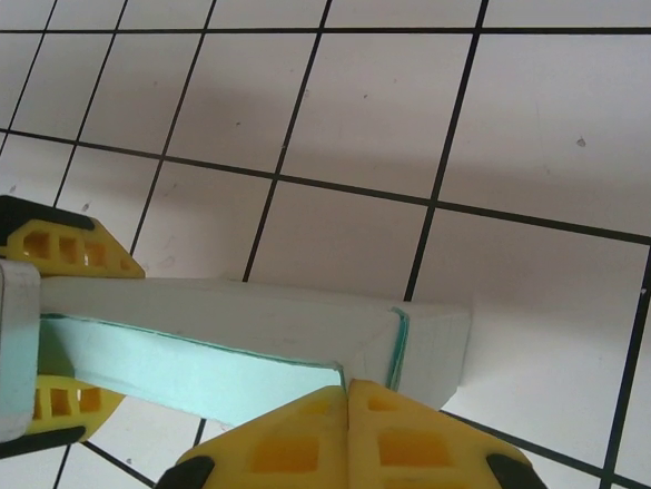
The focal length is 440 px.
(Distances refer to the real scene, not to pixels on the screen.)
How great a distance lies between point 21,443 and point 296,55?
0.820 feet

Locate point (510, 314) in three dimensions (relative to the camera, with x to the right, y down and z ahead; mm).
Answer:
(87, 33, 203)

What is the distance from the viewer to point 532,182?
21.1cm

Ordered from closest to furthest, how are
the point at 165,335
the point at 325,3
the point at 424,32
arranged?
the point at 165,335 → the point at 424,32 → the point at 325,3

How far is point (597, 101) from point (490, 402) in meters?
0.151

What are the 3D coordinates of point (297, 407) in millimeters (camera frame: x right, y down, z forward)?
(-5, 29, 80)

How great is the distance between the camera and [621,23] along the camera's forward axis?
0.684ft

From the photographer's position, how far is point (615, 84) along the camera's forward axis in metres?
0.204

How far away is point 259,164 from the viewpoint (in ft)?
0.922

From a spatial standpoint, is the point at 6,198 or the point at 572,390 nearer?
the point at 6,198

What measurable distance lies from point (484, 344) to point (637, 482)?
0.077 metres

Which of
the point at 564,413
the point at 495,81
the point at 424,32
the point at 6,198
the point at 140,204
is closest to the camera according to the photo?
the point at 6,198

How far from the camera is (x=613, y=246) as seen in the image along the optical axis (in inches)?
7.51

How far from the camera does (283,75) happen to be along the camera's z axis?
0.288 meters

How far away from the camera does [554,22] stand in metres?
0.222

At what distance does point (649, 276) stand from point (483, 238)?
0.071 metres

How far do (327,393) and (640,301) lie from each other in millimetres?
166

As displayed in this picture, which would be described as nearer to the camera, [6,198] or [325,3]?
[6,198]

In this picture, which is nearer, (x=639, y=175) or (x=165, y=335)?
(x=165, y=335)

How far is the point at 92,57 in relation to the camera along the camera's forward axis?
0.378 meters

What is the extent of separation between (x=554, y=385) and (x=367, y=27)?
0.224m

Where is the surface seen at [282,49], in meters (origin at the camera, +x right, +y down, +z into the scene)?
(-0.029, -0.130, 0.293)

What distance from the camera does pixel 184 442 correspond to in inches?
10.32
